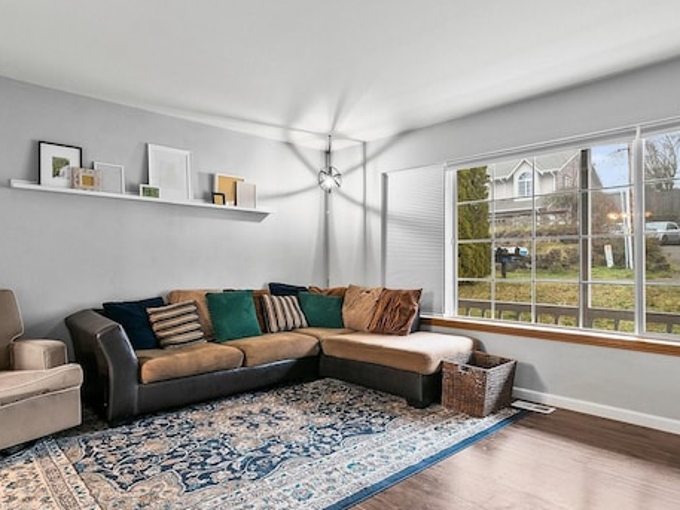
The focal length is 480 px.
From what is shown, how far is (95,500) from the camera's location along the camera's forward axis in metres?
2.15

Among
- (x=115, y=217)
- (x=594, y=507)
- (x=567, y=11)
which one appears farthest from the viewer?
(x=115, y=217)

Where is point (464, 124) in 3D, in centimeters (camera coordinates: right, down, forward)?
(115, -120, 450)

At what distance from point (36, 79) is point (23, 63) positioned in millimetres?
315

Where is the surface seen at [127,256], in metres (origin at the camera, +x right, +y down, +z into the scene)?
(-1.87, 0.02, 4.13)

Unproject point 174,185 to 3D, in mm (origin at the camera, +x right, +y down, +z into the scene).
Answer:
(-1546, -647, 4443)

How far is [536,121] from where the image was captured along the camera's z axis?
4.00 metres

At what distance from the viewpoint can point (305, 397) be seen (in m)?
3.82

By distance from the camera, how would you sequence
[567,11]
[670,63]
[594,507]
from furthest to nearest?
[670,63] > [567,11] > [594,507]

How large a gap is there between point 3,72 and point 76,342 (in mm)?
2031

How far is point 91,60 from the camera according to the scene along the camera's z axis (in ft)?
10.6

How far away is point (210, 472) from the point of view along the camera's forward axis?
8.10 feet

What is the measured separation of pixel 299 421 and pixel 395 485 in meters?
1.05

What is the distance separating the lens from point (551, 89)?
386cm

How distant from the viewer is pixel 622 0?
8.53 feet

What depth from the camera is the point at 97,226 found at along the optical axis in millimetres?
3961

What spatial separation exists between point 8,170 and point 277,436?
110 inches

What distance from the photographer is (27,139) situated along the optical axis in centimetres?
362

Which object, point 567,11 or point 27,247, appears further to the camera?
point 27,247

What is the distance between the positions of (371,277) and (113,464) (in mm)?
3322

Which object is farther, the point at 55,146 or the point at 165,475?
the point at 55,146

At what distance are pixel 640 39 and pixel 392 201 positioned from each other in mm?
2619

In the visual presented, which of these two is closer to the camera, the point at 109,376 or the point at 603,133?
the point at 109,376
